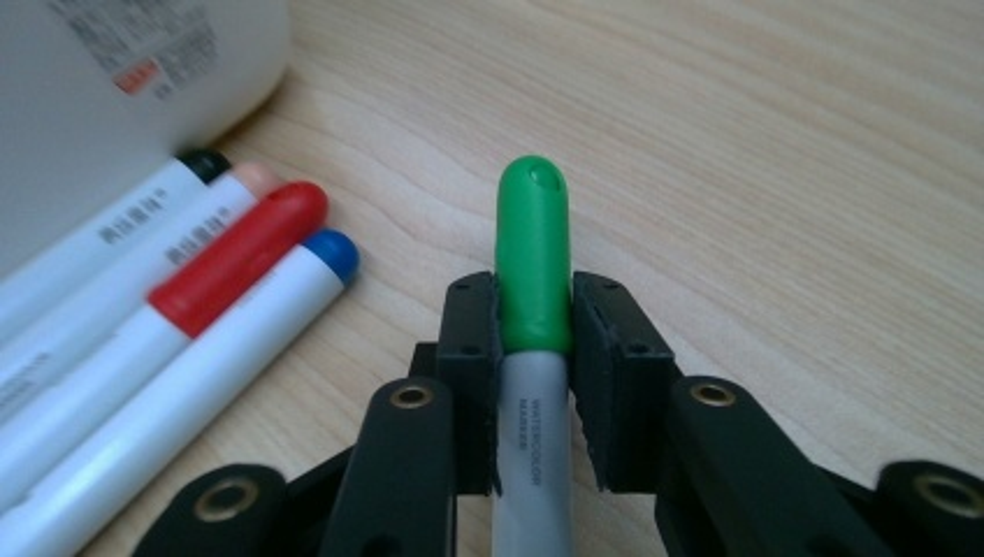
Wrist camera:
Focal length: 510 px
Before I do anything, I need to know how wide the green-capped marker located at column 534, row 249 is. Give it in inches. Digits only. 0.6
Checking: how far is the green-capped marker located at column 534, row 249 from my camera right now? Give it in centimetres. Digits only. 9.7
